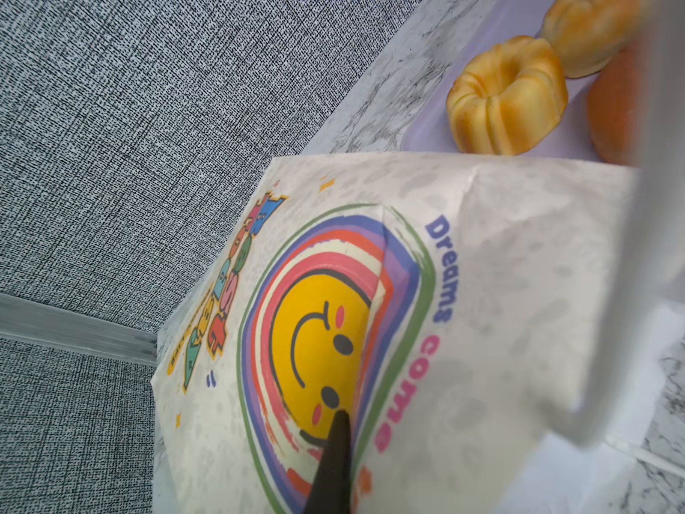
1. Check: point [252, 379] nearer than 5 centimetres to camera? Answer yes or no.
no
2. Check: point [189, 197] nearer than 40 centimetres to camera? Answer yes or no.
no
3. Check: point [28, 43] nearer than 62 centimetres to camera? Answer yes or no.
yes
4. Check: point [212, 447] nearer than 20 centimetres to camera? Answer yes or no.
yes
